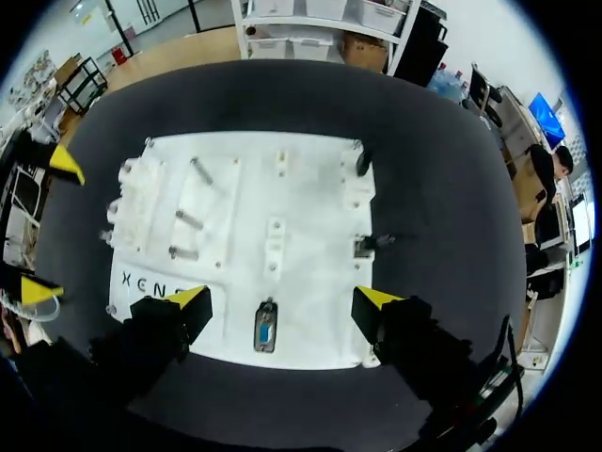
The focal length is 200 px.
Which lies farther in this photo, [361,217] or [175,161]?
[175,161]

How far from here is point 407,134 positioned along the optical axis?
234mm

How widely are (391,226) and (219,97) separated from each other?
0.297 meters

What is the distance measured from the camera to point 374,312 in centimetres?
7.4

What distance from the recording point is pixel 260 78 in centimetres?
26.6

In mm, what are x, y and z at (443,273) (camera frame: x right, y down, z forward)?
(179, 62, 175)

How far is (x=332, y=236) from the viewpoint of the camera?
7.24 inches

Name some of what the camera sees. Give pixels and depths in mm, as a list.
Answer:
- socket board (310, 188): 199 mm
- multi-pin plug (265, 326): 121 mm

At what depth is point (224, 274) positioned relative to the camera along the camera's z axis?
0.567 feet

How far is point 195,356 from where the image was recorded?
149mm

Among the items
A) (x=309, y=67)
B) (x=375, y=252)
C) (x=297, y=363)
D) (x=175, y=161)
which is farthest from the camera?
(x=309, y=67)

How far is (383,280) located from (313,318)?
78mm

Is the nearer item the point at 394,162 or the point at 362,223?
the point at 362,223

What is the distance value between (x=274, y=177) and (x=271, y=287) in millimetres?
109

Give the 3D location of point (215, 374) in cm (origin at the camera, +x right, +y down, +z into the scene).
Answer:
(-7.4, 15.4, 14.4)

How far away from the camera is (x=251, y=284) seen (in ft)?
0.559

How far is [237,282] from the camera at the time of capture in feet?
0.561

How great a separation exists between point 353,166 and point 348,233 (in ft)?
0.215
